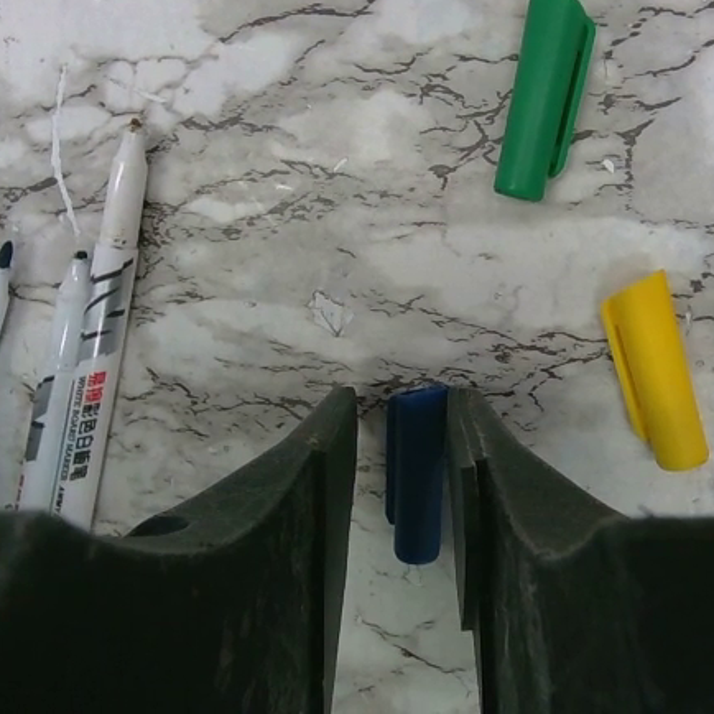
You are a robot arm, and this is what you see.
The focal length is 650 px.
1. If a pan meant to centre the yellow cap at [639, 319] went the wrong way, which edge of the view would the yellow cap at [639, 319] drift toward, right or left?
right
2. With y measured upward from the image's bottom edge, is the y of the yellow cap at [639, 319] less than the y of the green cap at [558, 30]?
yes
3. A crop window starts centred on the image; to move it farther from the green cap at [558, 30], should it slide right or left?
left
